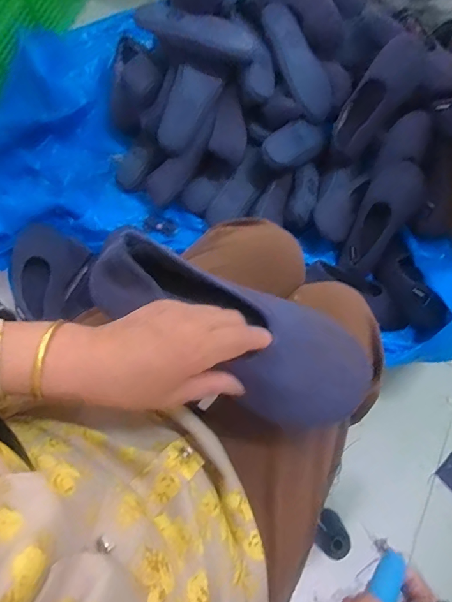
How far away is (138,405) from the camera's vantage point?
283 millimetres

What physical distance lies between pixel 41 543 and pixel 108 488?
99 mm

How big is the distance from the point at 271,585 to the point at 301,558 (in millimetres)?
42

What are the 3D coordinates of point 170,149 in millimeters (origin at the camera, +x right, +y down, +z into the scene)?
(-118, -323, 870)

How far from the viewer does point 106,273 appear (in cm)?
36.6

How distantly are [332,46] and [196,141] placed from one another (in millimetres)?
356

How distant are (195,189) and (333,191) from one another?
0.312 metres

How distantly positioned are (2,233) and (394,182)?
80.5 centimetres

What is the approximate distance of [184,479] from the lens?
30.5cm

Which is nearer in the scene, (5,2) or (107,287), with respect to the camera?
(107,287)

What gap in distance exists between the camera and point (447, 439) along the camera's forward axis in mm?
849

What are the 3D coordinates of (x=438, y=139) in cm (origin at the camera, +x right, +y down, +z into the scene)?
(43.2, -32.9, 82.9)

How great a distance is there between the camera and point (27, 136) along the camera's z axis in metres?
0.964

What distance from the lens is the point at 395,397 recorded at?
887mm

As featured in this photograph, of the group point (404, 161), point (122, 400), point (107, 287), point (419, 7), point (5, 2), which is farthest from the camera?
point (419, 7)

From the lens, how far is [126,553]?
243 mm

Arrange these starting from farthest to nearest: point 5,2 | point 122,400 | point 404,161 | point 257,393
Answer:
1. point 5,2
2. point 404,161
3. point 257,393
4. point 122,400

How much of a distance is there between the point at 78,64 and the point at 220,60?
42.8 cm

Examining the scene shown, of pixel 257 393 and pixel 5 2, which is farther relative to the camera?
pixel 5 2

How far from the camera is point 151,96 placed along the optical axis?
0.897 m

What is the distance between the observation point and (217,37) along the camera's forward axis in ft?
2.684

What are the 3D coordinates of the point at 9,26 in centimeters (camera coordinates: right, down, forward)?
(-49.2, -62.4, 92.8)

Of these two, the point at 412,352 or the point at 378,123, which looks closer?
the point at 412,352
